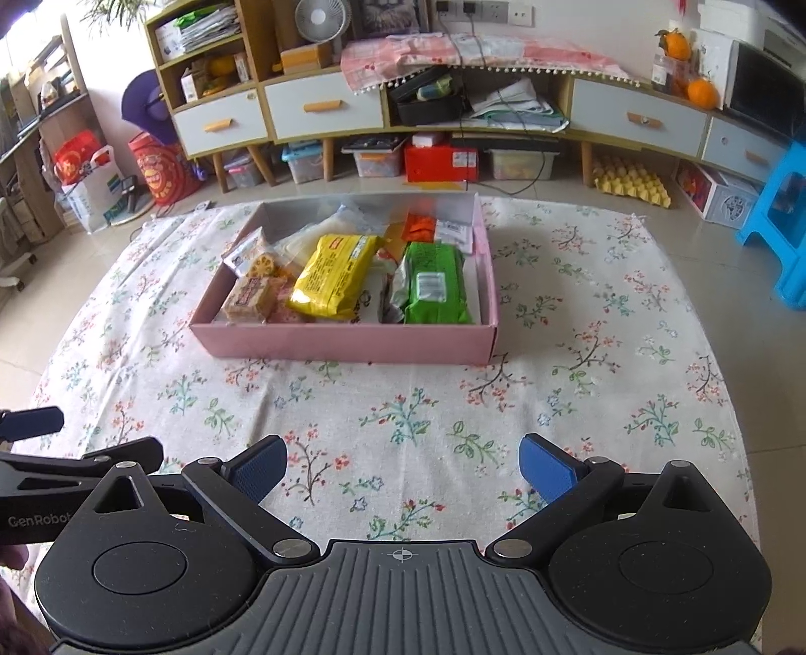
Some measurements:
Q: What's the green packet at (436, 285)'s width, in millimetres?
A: Approximately 42 mm.
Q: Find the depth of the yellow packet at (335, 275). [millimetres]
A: Approximately 281 mm.
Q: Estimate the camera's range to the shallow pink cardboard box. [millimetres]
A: Approximately 280 mm.
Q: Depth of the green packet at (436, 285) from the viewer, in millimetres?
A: Approximately 284 mm.
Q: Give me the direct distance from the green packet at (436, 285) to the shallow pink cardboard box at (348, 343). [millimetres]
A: Approximately 80 mm.
